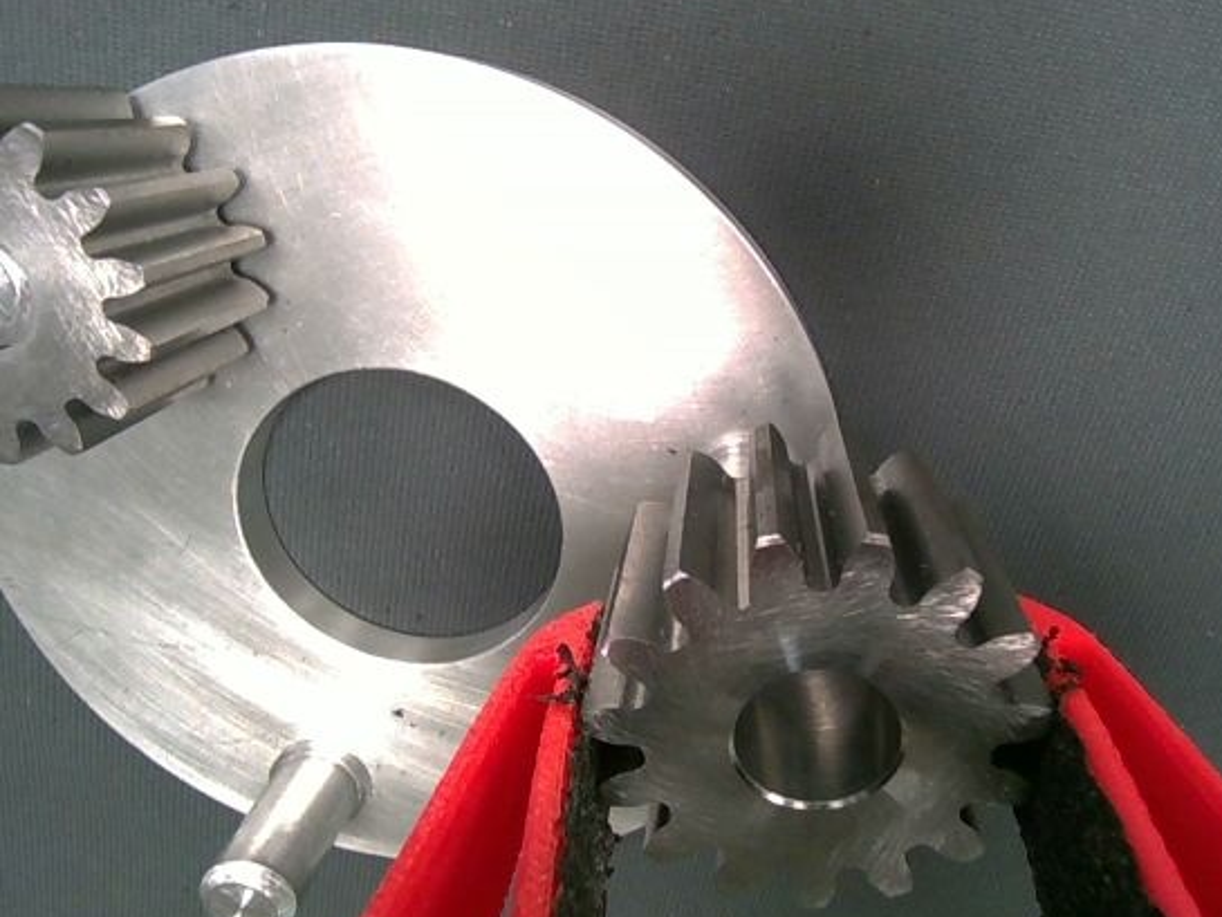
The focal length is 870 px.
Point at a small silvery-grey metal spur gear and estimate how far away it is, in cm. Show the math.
Pixel: (819, 700)
Endpoints: (606, 618), (1044, 725)
Span in the image = sqrt((1044 - 606)^2 + (725 - 618)^2) = 451 px
True span ≈ 3.9 cm
Distance = focal length * true span / span in the image = 870 * 3.9 / 451 = 7.5 cm
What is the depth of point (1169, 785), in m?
0.067
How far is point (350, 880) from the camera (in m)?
0.167
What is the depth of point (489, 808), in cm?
6.9
